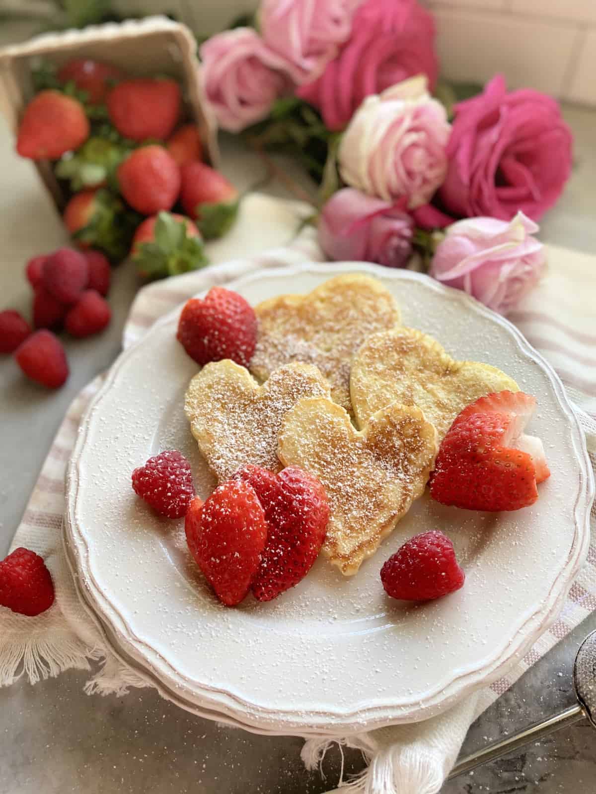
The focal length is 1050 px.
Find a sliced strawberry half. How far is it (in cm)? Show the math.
Pixel: (490, 456)
Edge pixels: (463, 507), (525, 395)
Size in the image = √((525 - 463)² + (507 - 395)²) = 128 px
Real size ≈ 4.9 cm
Depth = focal length × real size / size in the image = 1050 × 4.9 / 128 = 40.2 cm
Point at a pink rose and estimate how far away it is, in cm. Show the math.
Pixel: (507, 154)
Edge pixels: (472, 216), (539, 92)
Size in the image = √((539 - 472)² + (216 - 92)²) = 141 px
Real size ≈ 6.7 cm
Depth = focal length × real size / size in the image = 1050 × 6.7 / 141 = 49.9 cm
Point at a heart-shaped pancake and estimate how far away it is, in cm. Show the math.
Pixel: (360, 469)
Edge pixels: (328, 399), (377, 547)
Size in the image = √((377 - 328)² + (547 - 399)²) = 156 px
Real size ≈ 6.2 cm
Depth = focal length × real size / size in the image = 1050 × 6.2 / 156 = 41.7 cm
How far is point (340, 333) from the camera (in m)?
0.461
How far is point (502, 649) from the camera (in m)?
0.375
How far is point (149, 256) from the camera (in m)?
0.518
